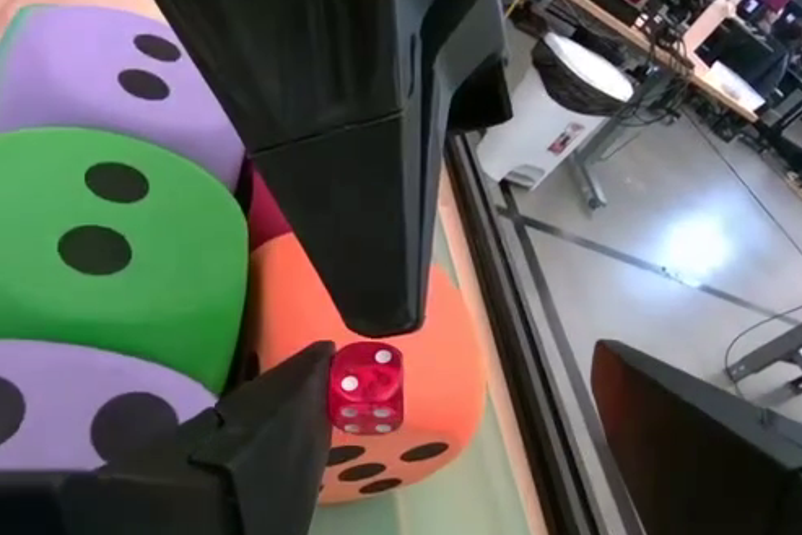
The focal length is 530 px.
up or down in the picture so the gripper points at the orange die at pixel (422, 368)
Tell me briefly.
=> It's down.
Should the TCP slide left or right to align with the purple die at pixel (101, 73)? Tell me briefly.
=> Left, I think.
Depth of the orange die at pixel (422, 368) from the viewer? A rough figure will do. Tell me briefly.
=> Around 168 mm.
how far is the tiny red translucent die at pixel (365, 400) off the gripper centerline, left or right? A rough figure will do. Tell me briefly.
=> That's 20 mm to the left.
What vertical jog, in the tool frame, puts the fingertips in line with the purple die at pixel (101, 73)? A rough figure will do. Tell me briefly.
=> The purple die at pixel (101, 73) is 58 mm up.
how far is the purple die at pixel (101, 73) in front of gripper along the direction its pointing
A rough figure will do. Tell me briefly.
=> 93 mm forward.
